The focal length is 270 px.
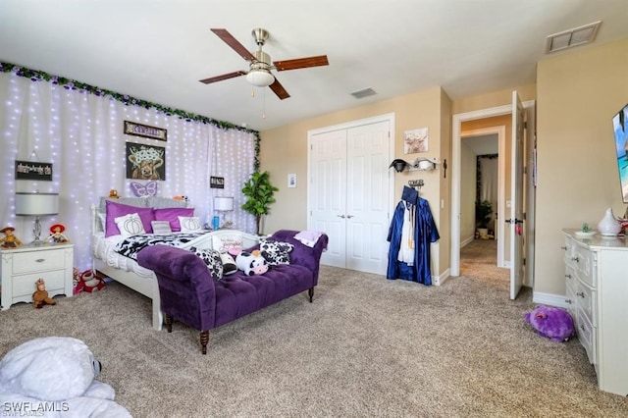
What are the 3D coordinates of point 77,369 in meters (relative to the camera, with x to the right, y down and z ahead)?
(-1.35, 0.91, 1.56)

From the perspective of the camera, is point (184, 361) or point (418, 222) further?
point (418, 222)

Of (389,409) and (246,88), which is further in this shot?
(246,88)

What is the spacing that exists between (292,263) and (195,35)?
2.46m

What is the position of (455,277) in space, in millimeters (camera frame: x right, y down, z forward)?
(2152, 1035, 4172)

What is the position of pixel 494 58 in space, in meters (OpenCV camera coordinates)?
(1.96, -1.64, 2.99)

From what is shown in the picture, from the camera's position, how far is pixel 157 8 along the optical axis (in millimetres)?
2234

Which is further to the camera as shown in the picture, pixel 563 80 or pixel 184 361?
pixel 563 80

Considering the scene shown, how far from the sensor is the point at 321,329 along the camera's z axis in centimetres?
246

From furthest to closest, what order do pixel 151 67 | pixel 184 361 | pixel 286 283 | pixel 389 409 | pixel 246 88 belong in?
1. pixel 246 88
2. pixel 151 67
3. pixel 286 283
4. pixel 184 361
5. pixel 389 409

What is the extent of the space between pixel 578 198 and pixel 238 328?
365 centimetres

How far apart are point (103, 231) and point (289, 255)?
9.07 feet

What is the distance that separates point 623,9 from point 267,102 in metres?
3.87

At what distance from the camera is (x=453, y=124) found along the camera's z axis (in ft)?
14.0

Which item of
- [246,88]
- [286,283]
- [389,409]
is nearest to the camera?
[389,409]

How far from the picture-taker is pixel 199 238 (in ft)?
9.35

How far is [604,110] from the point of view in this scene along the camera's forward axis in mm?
2748

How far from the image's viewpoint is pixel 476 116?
4.09m

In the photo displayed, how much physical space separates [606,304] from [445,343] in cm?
103

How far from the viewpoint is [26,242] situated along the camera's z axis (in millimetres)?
3324

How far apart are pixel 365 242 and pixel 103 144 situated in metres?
4.16

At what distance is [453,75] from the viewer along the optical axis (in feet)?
11.2

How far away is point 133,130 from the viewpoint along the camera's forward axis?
13.8ft
